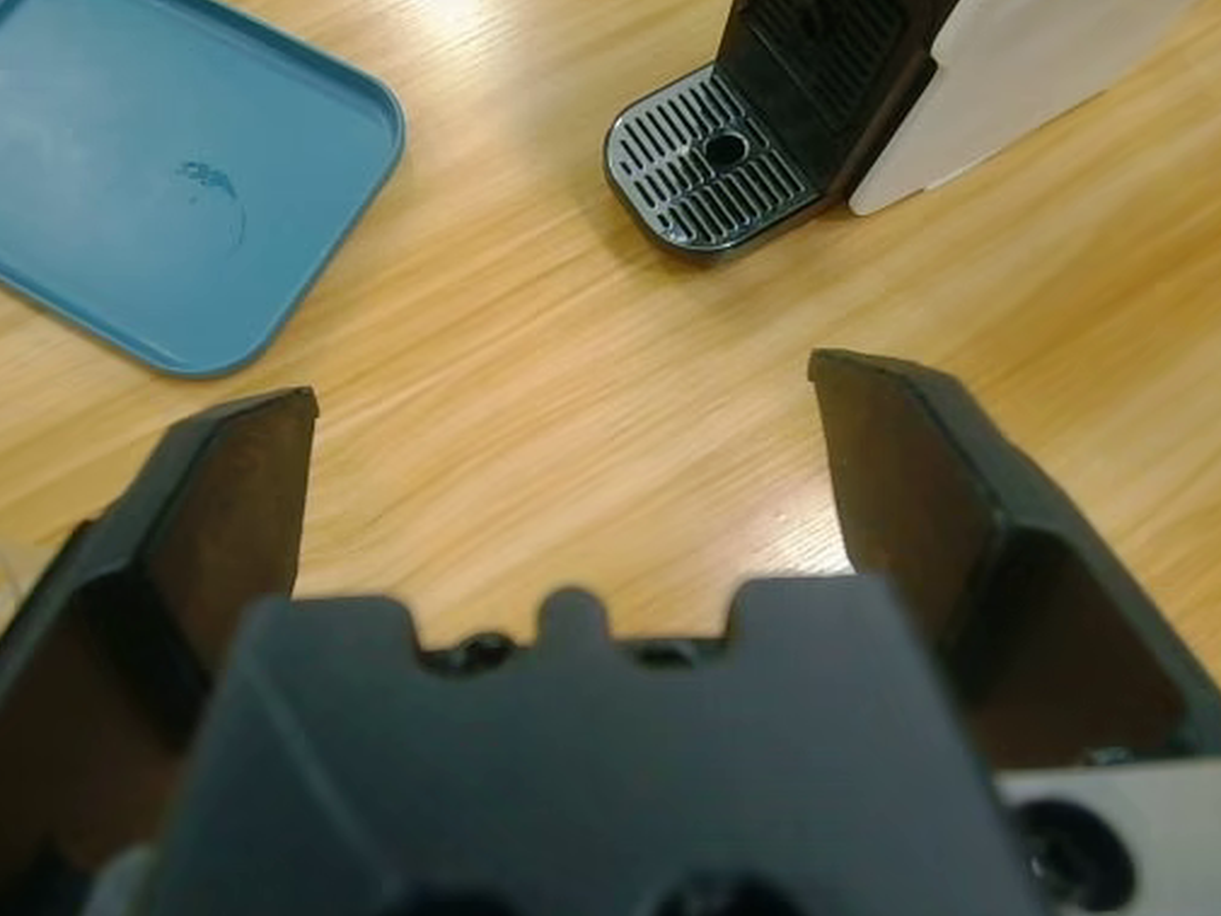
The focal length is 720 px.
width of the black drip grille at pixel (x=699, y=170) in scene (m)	0.070
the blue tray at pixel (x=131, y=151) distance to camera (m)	0.340
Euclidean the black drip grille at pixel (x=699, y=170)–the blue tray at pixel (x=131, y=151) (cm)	26.7
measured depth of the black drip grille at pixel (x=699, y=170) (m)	0.320
